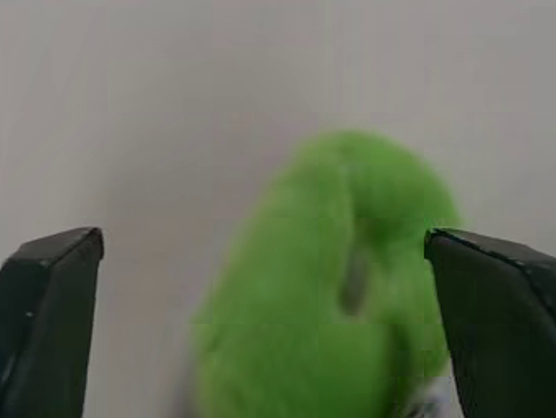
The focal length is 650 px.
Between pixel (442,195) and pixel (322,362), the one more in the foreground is pixel (322,362).
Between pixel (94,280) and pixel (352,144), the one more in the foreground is pixel (94,280).
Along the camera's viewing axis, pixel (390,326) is 122 millimetres out.
